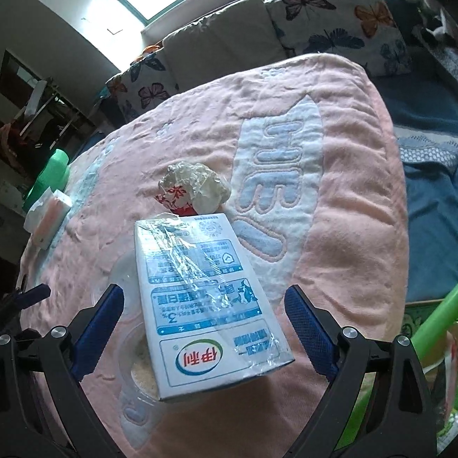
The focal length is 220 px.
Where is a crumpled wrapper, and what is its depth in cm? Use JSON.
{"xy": [193, 190], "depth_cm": 16.5}
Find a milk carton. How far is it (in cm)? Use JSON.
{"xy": [202, 306], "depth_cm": 9.8}
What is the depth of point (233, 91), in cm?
29.5
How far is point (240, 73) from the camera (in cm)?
31.0
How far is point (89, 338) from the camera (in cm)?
7.1
